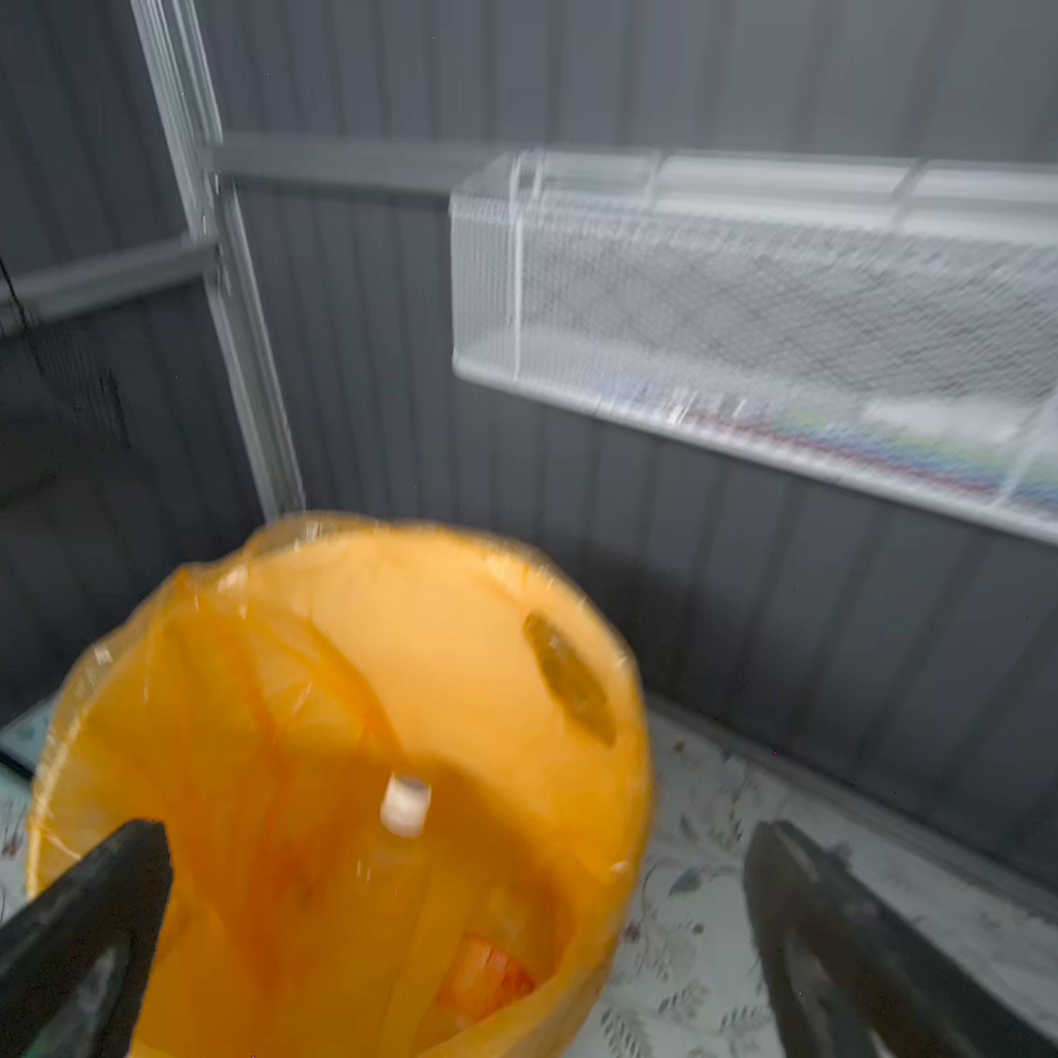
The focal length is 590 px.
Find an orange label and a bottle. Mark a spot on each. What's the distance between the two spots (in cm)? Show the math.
Orange label: at (486, 982), depth ≈ 40.2 cm
Bottle: at (368, 901), depth ≈ 44.2 cm
Gap across the image ≈ 9.0 cm
Depth gap = 44.2 − 40.2 = 4.0 cm
Distance = √(gap across the image² + depth gap²) = √(9.0² + 4.0²) = 9.8 cm
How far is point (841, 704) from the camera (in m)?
0.527
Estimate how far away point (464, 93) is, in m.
0.469
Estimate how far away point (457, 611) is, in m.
0.386
